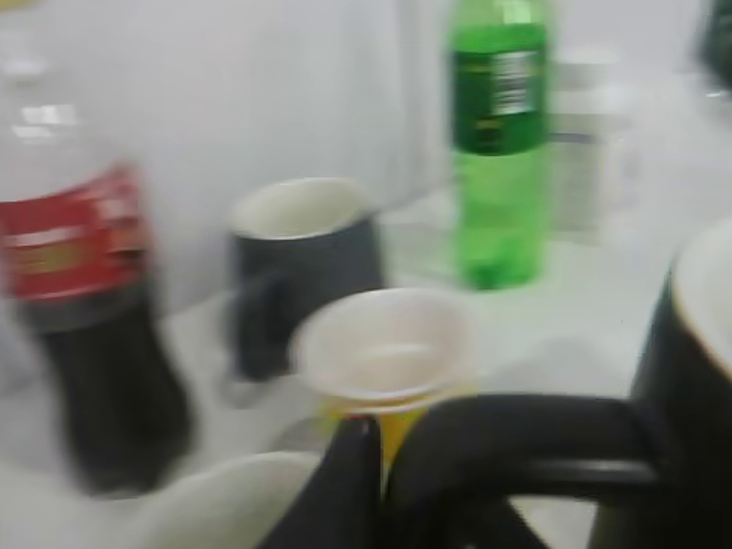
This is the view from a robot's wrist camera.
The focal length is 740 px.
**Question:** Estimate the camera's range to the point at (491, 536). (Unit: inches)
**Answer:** 3.2 inches

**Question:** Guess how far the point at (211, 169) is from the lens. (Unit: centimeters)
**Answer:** 50.2 centimeters

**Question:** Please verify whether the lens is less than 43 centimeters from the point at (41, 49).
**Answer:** yes

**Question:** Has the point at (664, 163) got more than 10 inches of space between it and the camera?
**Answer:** yes

